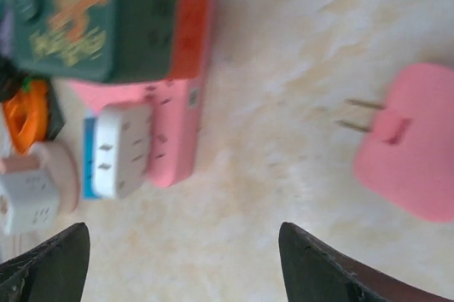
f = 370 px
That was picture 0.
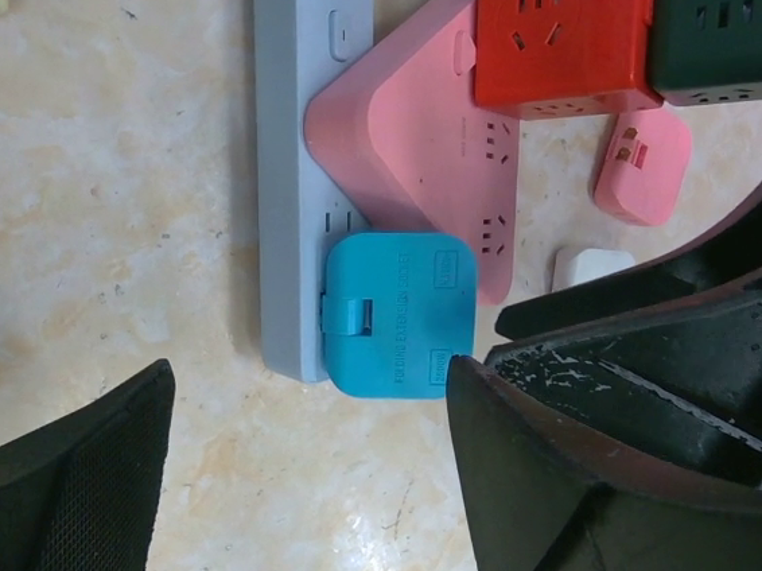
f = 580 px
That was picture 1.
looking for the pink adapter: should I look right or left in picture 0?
right
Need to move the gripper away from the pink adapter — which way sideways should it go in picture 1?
left
